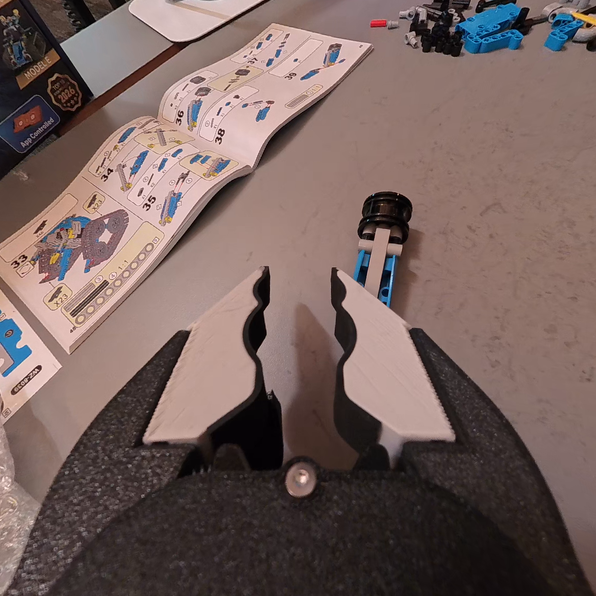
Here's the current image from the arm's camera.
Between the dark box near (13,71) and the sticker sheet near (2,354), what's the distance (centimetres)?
Approximately 24.3 cm.
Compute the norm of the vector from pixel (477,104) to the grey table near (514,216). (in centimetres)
11.2 cm or so.
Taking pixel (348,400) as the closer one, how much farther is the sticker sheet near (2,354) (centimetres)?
Roughly 12.4 cm.
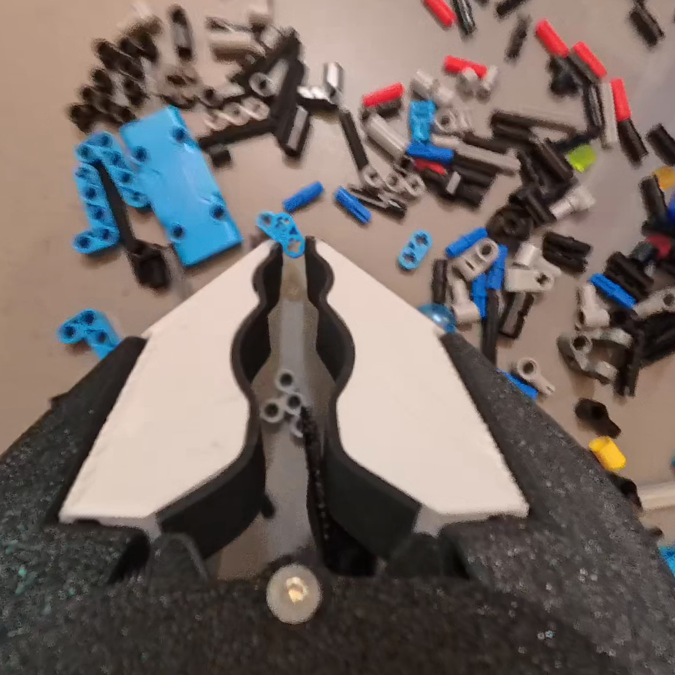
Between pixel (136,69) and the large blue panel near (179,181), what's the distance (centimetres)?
Approximately 4.6 cm.
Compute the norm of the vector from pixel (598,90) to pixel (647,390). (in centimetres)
11.2 cm or so.
